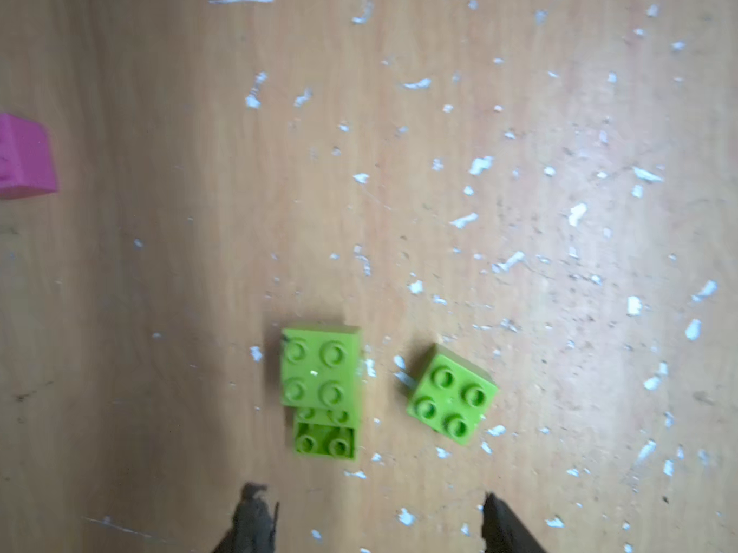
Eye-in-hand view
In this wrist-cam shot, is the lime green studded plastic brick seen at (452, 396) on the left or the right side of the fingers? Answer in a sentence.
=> Relative to the end effector, the lime green studded plastic brick seen at (452, 396) falls on the right.
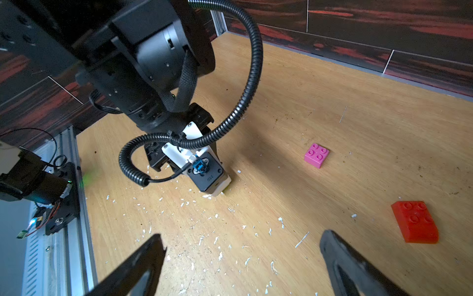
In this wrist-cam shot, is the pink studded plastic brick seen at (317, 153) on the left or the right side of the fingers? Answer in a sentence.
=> Relative to the end effector, the pink studded plastic brick seen at (317, 153) falls on the right.
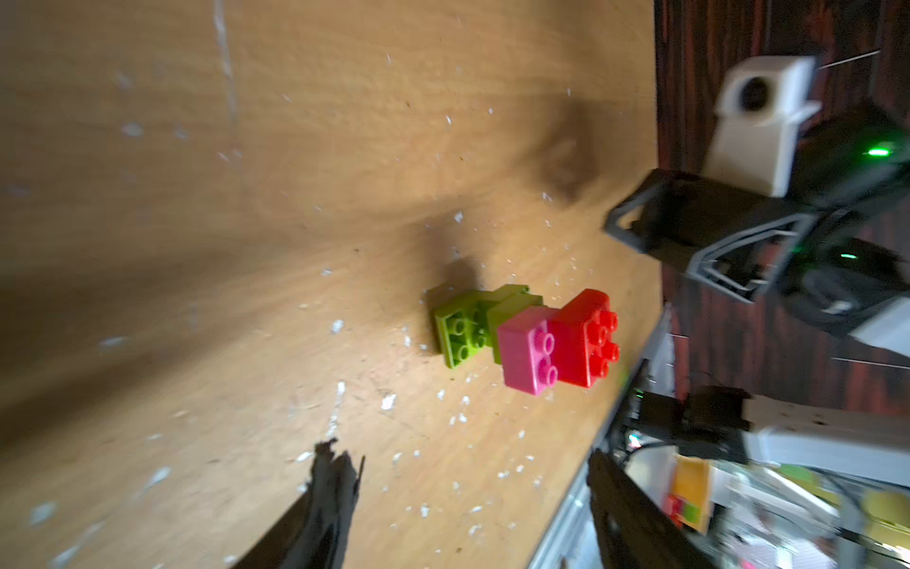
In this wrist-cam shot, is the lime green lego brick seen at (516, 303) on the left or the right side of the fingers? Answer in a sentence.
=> Relative to the end effector, the lime green lego brick seen at (516, 303) falls on the right.
